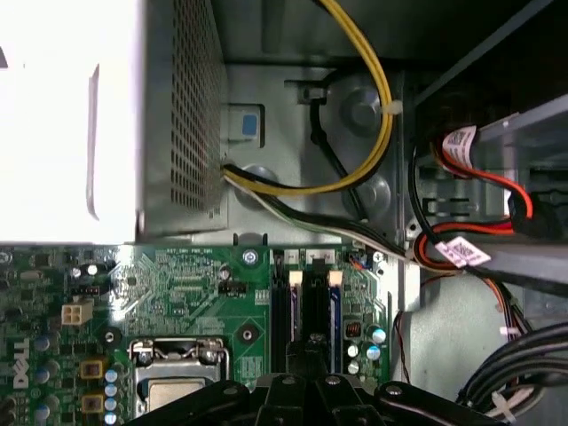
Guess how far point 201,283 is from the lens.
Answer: about 19.7 cm
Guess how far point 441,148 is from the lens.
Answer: about 16.2 cm
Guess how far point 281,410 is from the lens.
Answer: about 8.8 cm
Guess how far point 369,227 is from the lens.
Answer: about 19.7 cm
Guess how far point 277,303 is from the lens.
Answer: about 19.6 cm
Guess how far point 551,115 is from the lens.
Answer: about 11.2 cm
